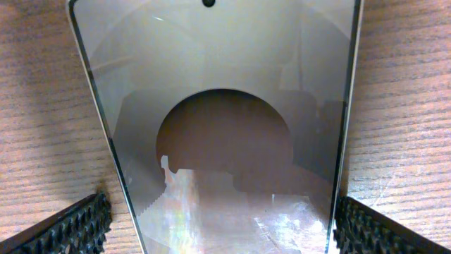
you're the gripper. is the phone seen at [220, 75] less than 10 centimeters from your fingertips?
yes
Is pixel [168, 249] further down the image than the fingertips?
yes
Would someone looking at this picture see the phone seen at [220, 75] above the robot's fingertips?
yes
